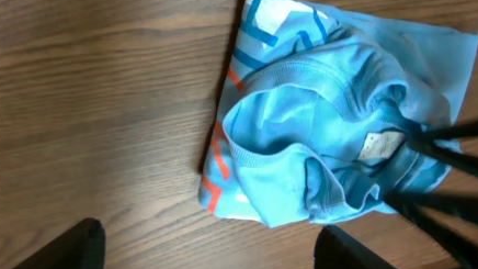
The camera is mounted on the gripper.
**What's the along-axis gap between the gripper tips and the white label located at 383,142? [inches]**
7 inches in the pointing direction.

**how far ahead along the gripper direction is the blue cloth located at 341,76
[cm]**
Estimated 17 centimetres.

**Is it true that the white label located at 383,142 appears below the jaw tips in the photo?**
Nope.

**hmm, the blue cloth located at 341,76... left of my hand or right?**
right

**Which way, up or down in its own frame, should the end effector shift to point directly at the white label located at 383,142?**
Move down.

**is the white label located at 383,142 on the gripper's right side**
yep

